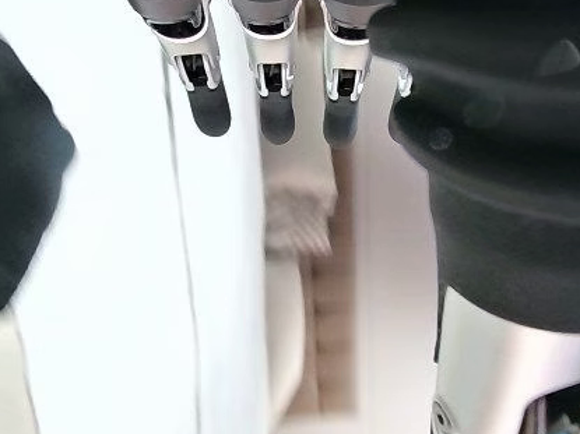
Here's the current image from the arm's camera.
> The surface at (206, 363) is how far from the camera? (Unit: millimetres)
874 millimetres.
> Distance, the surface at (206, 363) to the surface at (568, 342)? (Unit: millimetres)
872 millimetres.
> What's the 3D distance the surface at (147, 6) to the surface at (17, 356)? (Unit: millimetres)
410 millimetres.
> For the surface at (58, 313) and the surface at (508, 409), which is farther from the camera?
The surface at (58, 313).
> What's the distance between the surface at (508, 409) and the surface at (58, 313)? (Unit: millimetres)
458 millimetres.
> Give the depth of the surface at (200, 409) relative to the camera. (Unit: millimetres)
866 millimetres.
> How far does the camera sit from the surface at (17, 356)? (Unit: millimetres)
391 millimetres.
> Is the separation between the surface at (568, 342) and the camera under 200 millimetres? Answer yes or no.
Yes.
